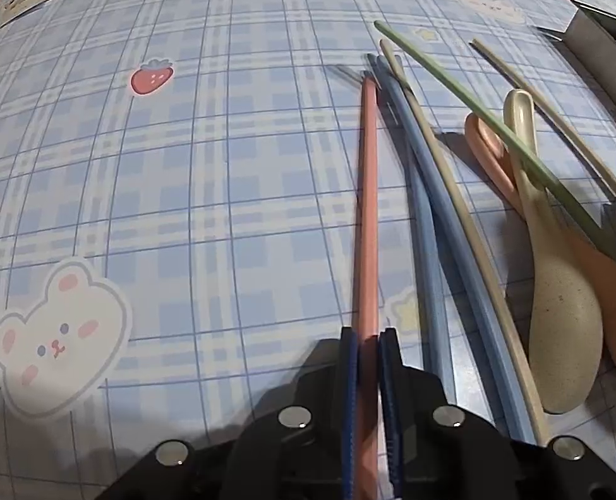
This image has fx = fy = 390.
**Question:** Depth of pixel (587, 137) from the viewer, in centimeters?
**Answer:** 19.1cm

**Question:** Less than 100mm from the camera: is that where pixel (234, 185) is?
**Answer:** no

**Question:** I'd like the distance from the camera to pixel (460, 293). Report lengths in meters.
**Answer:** 0.139m

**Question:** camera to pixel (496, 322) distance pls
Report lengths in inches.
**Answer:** 5.0in

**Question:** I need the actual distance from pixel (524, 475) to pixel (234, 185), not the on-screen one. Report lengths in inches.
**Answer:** 5.5in

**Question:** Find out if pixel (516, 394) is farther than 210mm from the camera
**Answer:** no

